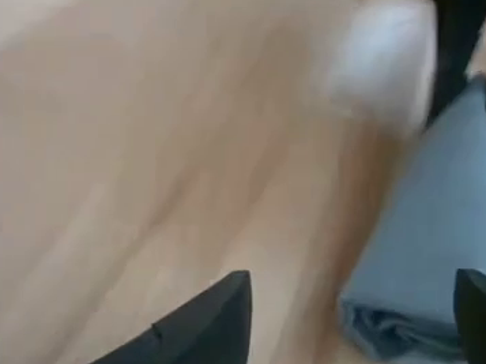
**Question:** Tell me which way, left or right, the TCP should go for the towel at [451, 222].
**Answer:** Right

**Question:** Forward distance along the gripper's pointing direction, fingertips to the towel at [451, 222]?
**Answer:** Roughly 5.6 cm

